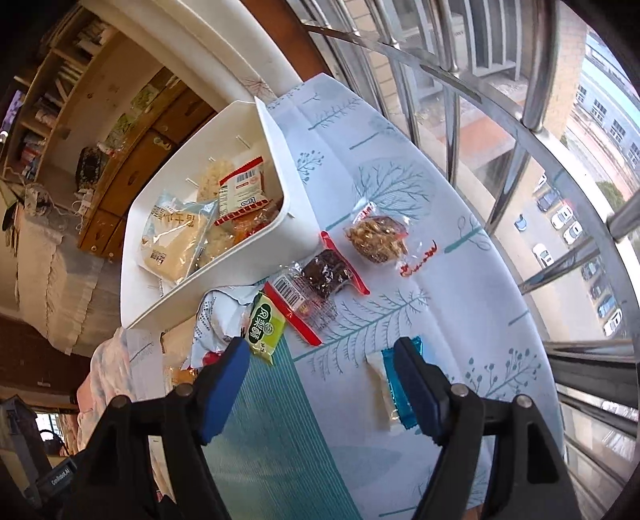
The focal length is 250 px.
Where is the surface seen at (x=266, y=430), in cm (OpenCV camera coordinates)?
(-6.3, 18.0, 23.9)

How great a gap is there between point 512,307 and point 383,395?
0.461 feet

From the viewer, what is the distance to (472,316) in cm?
18.4

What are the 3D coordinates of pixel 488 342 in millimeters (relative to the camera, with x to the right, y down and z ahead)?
(147, 59, 173)

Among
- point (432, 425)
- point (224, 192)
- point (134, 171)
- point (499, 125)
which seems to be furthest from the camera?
point (134, 171)

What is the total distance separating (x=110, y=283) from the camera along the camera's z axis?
1.12m

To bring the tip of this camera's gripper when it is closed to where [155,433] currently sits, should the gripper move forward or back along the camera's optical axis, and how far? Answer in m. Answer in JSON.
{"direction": "back", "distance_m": 0.072}

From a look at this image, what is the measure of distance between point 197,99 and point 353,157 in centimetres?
81.6

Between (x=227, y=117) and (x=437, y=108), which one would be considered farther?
(x=437, y=108)

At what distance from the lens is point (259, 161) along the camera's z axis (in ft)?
0.96

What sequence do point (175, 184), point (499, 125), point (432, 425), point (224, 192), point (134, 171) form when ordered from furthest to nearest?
1. point (134, 171)
2. point (175, 184)
3. point (224, 192)
4. point (499, 125)
5. point (432, 425)

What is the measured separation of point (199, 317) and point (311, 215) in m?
0.16

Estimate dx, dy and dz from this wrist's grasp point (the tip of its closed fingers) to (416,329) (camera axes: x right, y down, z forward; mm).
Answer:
(84, 11, 74)

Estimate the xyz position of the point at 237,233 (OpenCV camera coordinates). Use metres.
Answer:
(-0.102, -0.051, 0.284)

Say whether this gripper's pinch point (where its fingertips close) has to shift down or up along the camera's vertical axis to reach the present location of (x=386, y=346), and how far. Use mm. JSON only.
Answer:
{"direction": "down", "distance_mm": 28}

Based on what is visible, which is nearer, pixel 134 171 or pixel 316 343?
pixel 316 343

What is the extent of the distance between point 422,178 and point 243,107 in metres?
0.27

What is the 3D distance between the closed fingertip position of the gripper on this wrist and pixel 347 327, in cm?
10.5

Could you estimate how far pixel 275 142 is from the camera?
0.23 meters

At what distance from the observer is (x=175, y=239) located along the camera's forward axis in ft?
0.94

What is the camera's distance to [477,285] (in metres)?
0.19

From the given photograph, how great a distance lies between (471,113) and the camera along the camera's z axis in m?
0.86

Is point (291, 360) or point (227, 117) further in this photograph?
point (227, 117)

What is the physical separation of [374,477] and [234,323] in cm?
21.0

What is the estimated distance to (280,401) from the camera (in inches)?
9.45

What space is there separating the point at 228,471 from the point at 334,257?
12.94 inches

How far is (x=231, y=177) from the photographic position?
0.29 m
